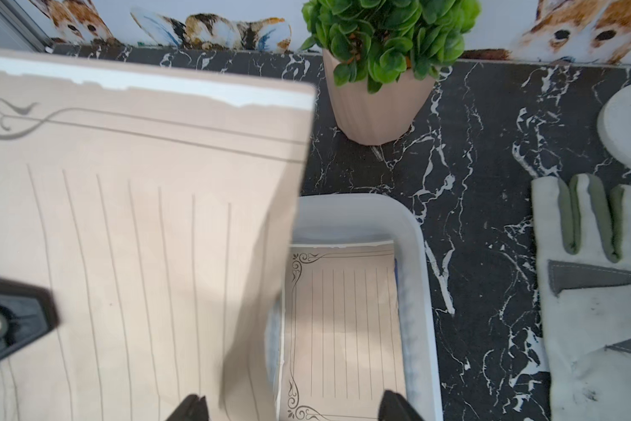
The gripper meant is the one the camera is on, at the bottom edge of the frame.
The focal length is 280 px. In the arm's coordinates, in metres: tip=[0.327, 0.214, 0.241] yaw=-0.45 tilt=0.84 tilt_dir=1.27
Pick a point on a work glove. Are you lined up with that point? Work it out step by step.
Work glove: at (621, 322)
Going straight down, the gripper lands at: (330, 378)
Gap right in the image ≈ 0.282 m
Gap up in the image ≈ 0.049 m
Image right, in the arm's axes = (cos(yaw), sin(yaw)) = (cos(-0.45), sin(-0.45)) = (0.900, -0.435)
Image up, in the arm's axes = (-sin(yaw), cos(yaw)) = (0.435, 0.900)
Move = gap right × image right + gap up × image up = 0.282 × (0.900, -0.435) + 0.049 × (0.435, 0.900) = (0.275, -0.079) m
New position = tip + move = (0.327, 0.214) + (0.275, -0.079) = (0.602, 0.135) m
Length of the move = √(0.275² + (-0.079)²) = 0.286 m
Lined up (within 0.02 m)? 0.286 ≥ 0.02, so no
